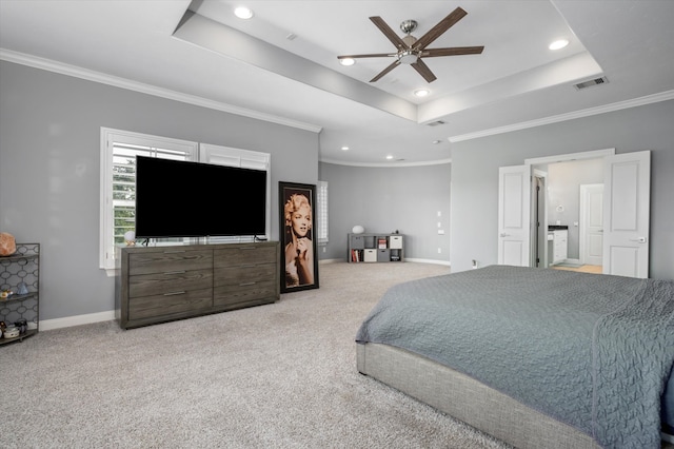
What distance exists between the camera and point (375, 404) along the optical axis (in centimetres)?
200

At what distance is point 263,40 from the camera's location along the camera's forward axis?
11.4ft

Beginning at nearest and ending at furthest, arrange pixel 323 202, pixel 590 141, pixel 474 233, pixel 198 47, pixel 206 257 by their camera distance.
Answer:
pixel 198 47 → pixel 206 257 → pixel 590 141 → pixel 474 233 → pixel 323 202

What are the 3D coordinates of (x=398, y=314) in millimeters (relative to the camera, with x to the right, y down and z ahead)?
(389, 569, 2090)

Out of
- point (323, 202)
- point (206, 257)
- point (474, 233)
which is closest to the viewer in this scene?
point (206, 257)

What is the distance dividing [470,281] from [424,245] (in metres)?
6.68

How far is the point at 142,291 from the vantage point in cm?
346

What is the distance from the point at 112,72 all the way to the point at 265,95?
1.66 meters

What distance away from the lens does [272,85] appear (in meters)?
3.91

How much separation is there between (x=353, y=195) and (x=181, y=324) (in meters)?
6.37

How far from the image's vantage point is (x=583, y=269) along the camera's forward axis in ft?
24.3

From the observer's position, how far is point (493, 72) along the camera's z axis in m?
4.14

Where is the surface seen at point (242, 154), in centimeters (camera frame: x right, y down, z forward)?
(-134, -100, 472)

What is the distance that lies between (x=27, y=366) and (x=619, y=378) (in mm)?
3723

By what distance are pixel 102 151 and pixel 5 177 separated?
2.77 ft

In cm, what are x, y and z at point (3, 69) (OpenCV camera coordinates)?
(-323, -151, 321)

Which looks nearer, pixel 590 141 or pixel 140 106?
pixel 140 106

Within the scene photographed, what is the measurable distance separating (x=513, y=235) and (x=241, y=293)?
14.2 feet

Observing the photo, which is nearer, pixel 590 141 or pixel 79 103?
pixel 79 103

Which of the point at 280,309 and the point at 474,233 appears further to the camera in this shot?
the point at 474,233

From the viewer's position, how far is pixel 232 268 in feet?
13.6

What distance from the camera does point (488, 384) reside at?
1645mm

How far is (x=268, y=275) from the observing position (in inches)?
176
